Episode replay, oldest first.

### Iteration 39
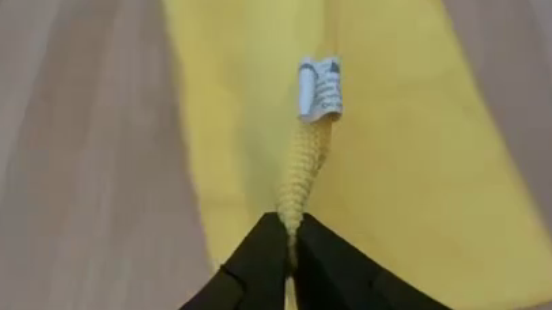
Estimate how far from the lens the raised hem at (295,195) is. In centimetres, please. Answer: 10.9 cm
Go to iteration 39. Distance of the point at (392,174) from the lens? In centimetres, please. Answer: 28.4 cm

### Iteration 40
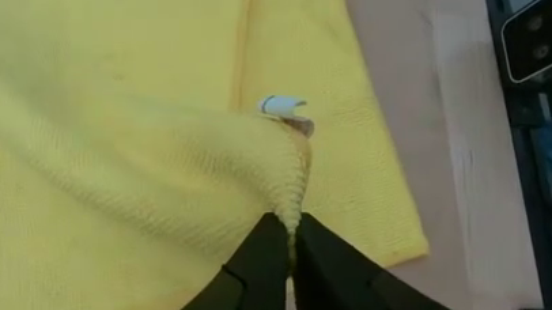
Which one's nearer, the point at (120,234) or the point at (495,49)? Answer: the point at (120,234)
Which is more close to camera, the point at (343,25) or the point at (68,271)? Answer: the point at (68,271)

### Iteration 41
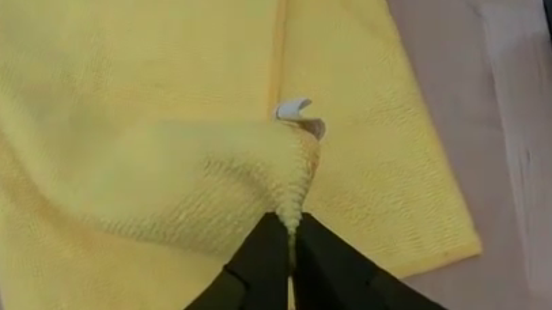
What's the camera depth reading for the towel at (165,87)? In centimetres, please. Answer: 21.1 cm
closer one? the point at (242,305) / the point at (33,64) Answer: the point at (242,305)

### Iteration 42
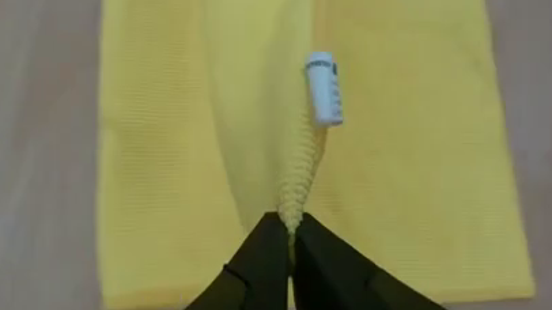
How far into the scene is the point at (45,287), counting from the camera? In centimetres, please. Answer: 18.3 cm

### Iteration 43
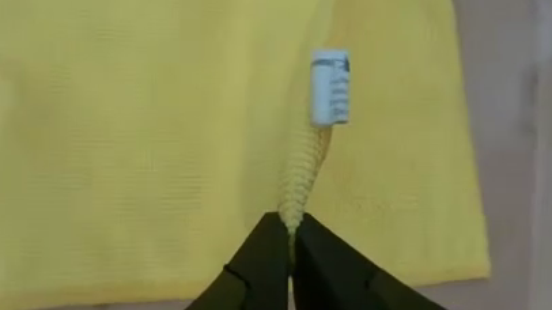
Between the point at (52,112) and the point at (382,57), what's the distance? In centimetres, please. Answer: 14.3 cm
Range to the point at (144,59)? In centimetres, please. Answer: 16.9 cm
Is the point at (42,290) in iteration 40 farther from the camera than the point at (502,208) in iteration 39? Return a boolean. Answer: false
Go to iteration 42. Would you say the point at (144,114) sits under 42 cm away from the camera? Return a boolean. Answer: true

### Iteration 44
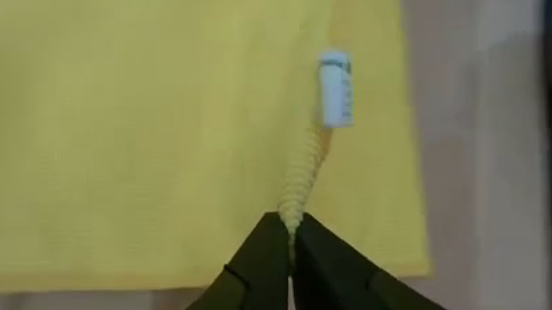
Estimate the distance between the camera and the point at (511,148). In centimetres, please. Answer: 22.6 cm
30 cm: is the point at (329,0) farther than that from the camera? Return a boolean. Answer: false
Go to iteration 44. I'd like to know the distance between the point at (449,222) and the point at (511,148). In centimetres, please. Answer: 5.6 cm
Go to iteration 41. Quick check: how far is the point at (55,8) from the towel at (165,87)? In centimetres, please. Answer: 6.8 cm
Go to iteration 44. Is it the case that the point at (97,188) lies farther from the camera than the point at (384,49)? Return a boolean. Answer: false
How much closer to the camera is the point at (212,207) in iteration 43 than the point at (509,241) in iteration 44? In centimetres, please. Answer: 4.8 cm
